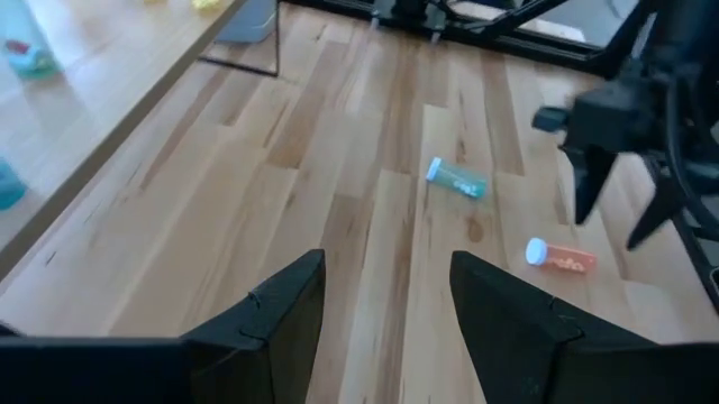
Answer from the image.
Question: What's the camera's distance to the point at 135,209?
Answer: About 33.6cm.

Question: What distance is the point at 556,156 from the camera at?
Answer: About 48.0cm.

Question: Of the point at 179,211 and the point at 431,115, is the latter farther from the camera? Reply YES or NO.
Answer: YES.

